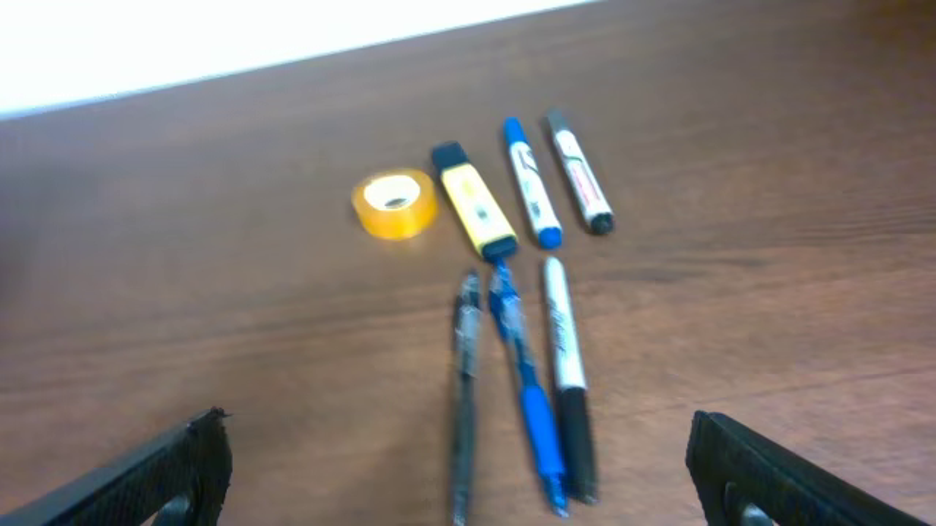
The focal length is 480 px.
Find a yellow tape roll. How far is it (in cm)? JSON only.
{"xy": [395, 196], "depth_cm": 32.9}
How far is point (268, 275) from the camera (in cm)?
31.8
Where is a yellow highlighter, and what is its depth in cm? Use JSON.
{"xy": [483, 218], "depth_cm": 30.4}
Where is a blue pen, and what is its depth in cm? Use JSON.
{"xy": [505, 300], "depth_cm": 26.6}
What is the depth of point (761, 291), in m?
0.256
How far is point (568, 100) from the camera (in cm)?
41.4
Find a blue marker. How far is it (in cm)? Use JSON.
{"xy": [544, 221], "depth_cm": 29.5}
